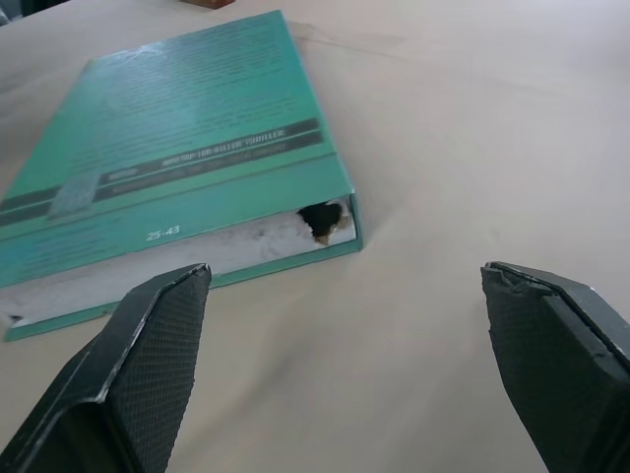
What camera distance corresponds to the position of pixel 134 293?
0.074m

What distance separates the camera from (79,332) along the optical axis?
15.0 cm

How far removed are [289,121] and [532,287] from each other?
4.94 inches

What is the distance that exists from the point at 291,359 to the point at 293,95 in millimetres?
128

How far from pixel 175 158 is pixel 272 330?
9.1 centimetres

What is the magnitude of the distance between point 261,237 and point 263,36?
17.1cm

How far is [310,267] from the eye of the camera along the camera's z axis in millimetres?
146

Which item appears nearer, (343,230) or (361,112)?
(343,230)

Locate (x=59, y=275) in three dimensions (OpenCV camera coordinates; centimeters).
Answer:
(-8.9, 1.3, 13.4)

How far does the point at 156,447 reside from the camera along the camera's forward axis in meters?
0.065

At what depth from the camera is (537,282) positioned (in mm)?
77

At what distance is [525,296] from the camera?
78mm

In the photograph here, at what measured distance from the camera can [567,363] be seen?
0.213 ft

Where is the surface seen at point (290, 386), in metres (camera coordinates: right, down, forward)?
(-0.006, 0.044, 0.113)

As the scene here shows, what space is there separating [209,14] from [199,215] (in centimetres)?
36.1

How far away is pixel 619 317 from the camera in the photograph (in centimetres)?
6.5

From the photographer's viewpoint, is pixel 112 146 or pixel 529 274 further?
pixel 112 146

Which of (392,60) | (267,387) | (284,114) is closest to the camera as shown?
(267,387)

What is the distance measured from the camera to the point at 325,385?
0.365ft

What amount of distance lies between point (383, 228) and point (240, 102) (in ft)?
0.328

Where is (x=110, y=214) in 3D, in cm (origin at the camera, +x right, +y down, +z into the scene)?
(-7.9, -0.9, 15.1)

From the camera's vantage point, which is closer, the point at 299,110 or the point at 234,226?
the point at 234,226

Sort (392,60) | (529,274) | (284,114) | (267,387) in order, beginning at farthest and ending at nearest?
(392,60)
(284,114)
(267,387)
(529,274)
